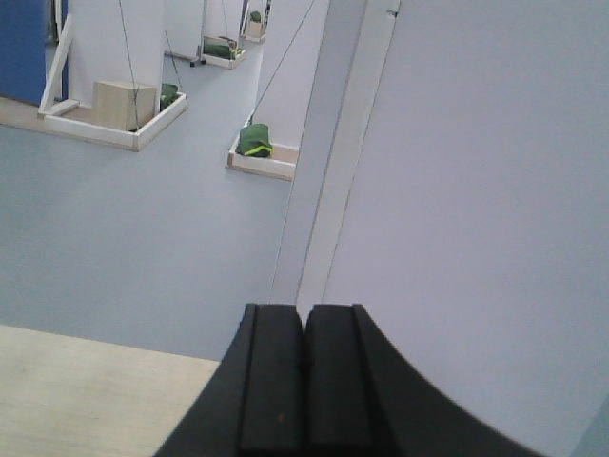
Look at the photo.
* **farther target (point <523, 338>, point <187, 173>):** Point <187, 173>.
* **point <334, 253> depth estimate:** 53.8 cm.
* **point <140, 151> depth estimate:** 271.5 cm.
